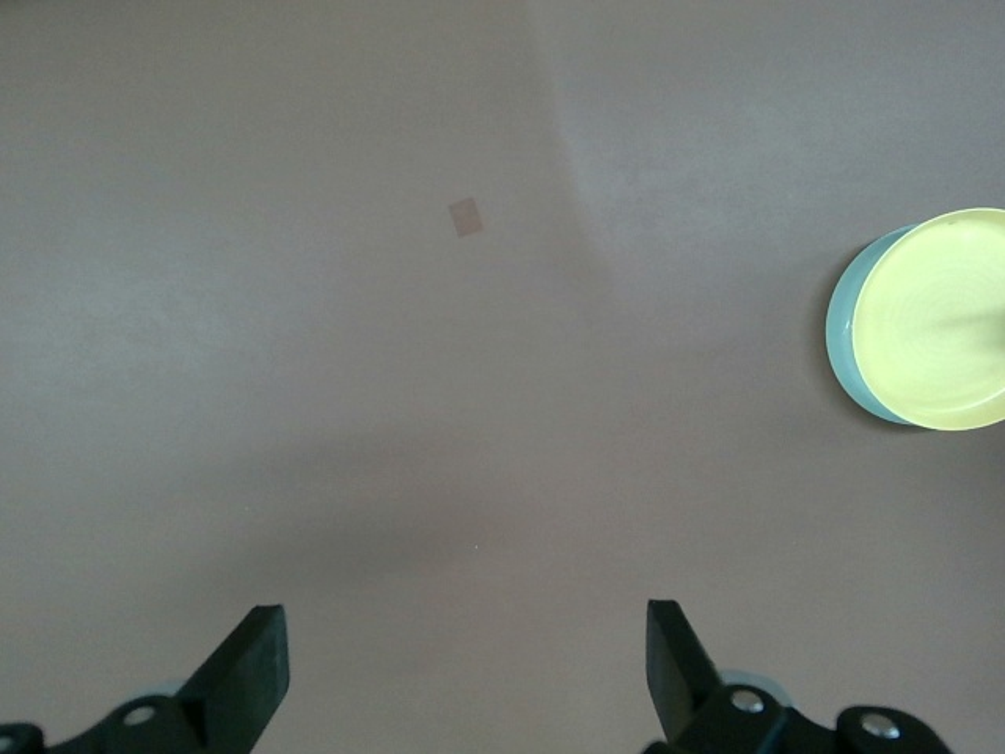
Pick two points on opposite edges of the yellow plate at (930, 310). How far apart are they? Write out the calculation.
Real span ~ 17.7 cm
Edges: (928, 222), (928, 426)
Span in pixels = 426 - 222 = 204 px
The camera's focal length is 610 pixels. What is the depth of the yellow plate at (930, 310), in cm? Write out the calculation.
Distance = focal length * real span / span in pixels = 610 * 17.7 / 204 = 52.9 cm
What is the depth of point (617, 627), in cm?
58.3
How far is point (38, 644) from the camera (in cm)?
60.2
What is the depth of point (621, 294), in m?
0.543
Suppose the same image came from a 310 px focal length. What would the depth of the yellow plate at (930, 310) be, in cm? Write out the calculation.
Distance = focal length * real span / span in pixels = 310 * 17.7 / 204 = 26.9 cm
